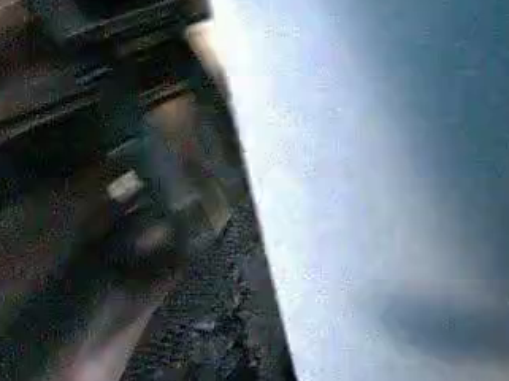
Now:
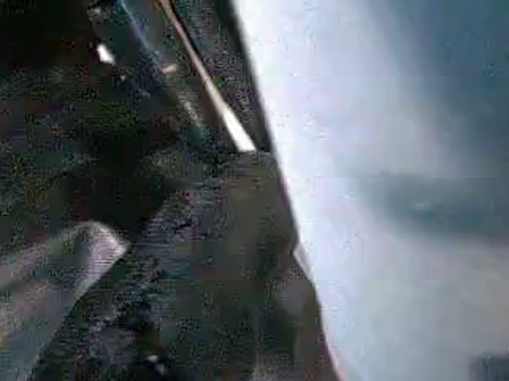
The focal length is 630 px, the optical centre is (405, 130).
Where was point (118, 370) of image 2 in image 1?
on the gripper
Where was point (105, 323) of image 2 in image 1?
on the gripper
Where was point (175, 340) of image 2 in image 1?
on the gripper
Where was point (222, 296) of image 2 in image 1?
on the gripper
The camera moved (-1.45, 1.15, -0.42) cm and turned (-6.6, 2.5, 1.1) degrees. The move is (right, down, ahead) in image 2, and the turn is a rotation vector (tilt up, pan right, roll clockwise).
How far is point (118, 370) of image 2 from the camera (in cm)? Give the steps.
Match in image 1: it moves with the camera, so can't triangulate
Depth: about 6.2 cm
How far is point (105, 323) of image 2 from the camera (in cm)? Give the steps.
Match in image 1: it moves with the camera, so can't triangulate
Depth: about 6.7 cm
